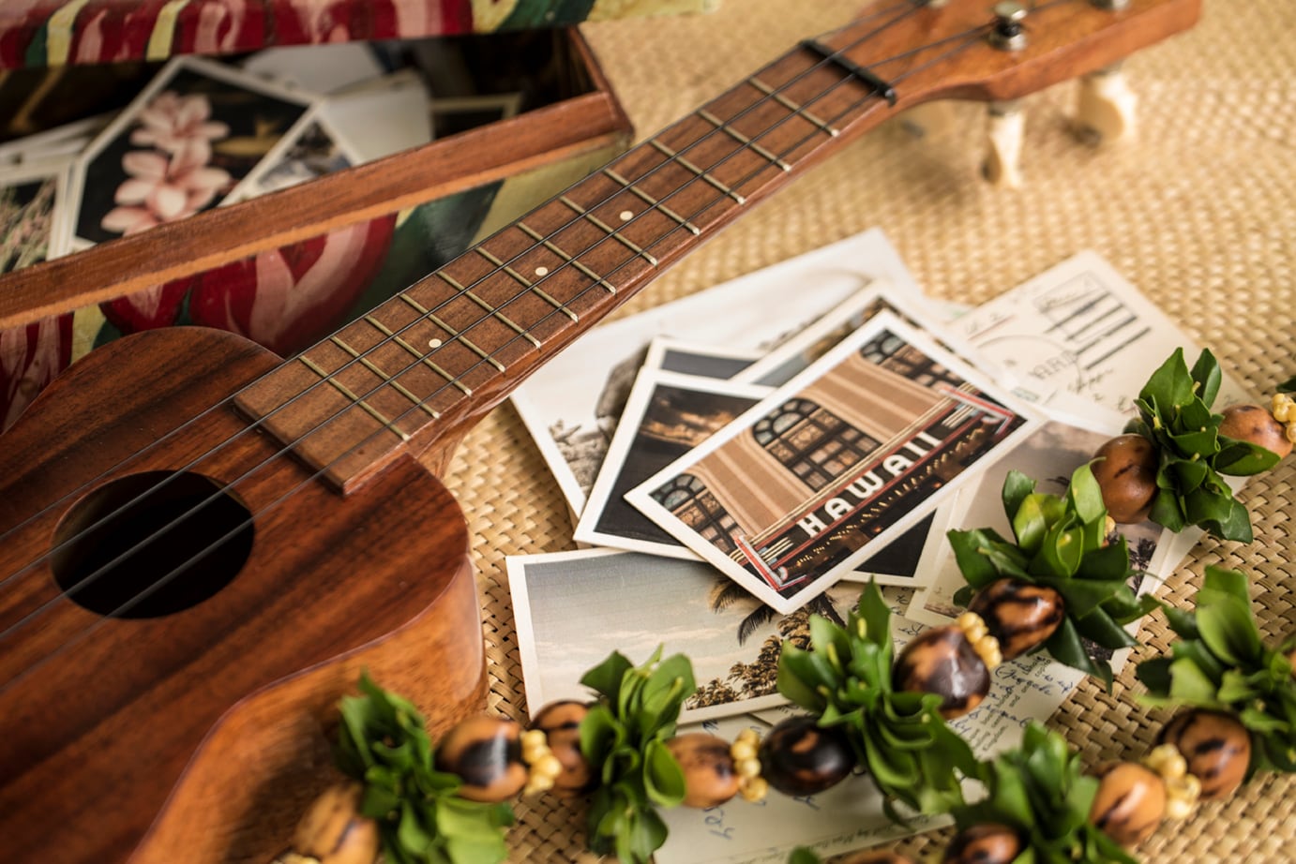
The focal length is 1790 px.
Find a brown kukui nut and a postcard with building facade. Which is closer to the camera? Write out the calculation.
Brown kukui nut: pixel (1211, 749), depth ≈ 47.6 cm
Postcard with building facade: pixel (832, 464), depth ≈ 58.2 cm
Comparison: 47.6 < 58.2
Answer: brown kukui nut
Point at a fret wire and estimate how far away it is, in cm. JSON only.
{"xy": [353, 398], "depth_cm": 51.7}
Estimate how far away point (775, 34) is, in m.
0.731
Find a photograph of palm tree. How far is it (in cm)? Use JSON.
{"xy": [651, 619], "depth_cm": 55.2}
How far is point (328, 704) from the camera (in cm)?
48.1
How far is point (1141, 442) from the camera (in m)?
0.540
